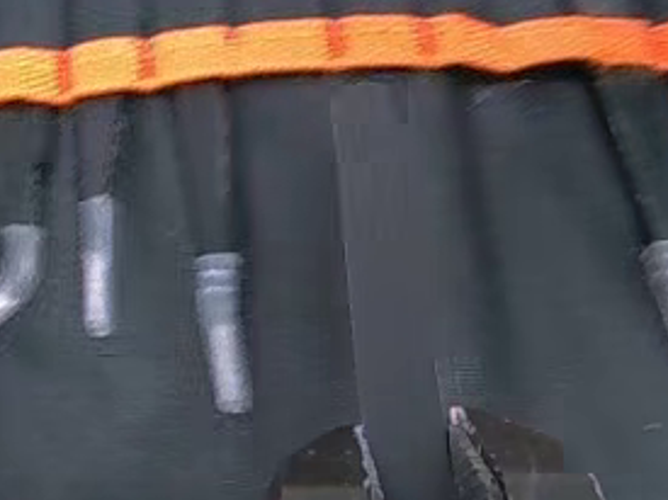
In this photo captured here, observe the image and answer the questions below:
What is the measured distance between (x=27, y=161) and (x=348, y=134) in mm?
72

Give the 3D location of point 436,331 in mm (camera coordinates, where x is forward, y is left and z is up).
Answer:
(99, -11, -9)

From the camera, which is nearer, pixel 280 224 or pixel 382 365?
pixel 382 365

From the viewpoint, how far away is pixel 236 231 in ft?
0.534

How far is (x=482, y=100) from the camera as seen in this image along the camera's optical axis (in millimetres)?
181

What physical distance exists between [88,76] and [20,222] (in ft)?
0.096

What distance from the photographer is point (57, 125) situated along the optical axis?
6.70 inches

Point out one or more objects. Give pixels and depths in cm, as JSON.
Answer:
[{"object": "tweezers", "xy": [394, 285], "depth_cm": 10.2}]

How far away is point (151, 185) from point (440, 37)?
61 mm

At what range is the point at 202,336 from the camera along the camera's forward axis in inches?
6.08

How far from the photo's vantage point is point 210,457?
14.6cm

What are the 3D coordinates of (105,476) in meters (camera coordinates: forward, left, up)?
(0.144, 0.035, -0.035)

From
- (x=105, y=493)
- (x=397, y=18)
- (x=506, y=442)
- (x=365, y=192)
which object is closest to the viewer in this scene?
(x=506, y=442)

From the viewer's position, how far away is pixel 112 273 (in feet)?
0.521

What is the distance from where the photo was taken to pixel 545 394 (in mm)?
155

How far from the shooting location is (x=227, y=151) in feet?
0.557

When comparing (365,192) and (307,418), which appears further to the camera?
(307,418)
